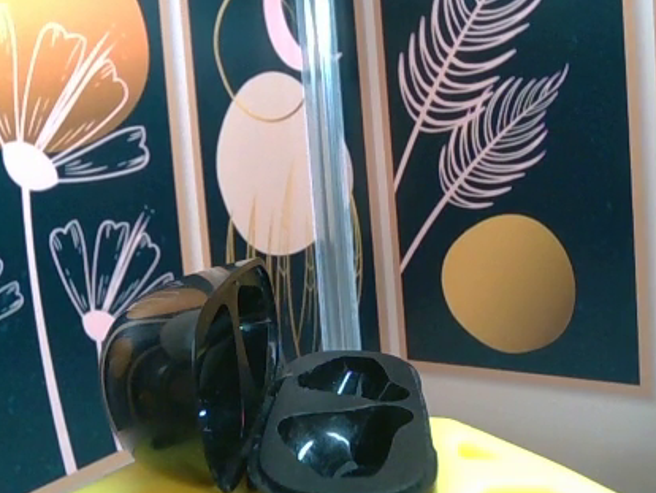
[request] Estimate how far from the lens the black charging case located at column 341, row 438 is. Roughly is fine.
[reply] around 8 cm
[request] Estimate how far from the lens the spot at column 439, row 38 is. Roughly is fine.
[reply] around 81 cm
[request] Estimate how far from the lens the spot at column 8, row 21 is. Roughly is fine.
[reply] around 56 cm
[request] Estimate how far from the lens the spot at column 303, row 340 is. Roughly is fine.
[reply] around 91 cm
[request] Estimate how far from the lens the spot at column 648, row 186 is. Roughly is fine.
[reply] around 69 cm
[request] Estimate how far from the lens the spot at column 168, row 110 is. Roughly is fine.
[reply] around 71 cm
